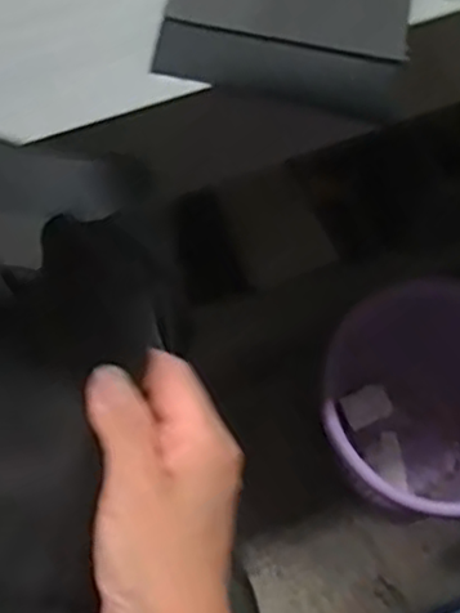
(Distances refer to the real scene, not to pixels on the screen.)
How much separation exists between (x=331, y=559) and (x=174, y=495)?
2.795 feet

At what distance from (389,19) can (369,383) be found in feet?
2.267

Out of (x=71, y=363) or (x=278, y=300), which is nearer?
(x=71, y=363)

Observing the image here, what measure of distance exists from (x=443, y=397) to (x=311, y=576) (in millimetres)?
307

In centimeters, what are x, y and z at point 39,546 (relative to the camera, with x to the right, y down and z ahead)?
(-7.7, 9.7, 32.7)

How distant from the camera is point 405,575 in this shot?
108.0 cm

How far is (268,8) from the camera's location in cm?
51.1

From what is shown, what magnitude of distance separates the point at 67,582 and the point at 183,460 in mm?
68

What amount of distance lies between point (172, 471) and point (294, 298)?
68.4cm

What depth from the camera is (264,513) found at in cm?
110.6

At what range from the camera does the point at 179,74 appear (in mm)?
494

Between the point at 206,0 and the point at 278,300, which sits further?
the point at 278,300

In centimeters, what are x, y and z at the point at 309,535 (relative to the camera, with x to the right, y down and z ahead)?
(11.2, 31.9, 112.1)

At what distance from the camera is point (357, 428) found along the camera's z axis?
1136mm

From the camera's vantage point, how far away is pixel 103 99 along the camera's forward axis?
0.483 metres

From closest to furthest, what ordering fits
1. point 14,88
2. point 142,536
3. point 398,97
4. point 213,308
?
point 142,536
point 14,88
point 398,97
point 213,308

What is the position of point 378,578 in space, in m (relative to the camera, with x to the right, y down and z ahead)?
(0.198, 0.364, 1.072)

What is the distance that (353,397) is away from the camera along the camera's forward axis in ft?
3.725

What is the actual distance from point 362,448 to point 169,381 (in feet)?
2.691

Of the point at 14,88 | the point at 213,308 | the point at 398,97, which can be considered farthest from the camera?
the point at 213,308

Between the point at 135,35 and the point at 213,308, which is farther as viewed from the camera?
the point at 213,308

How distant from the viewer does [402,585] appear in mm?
1073

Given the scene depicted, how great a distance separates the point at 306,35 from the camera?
0.507m
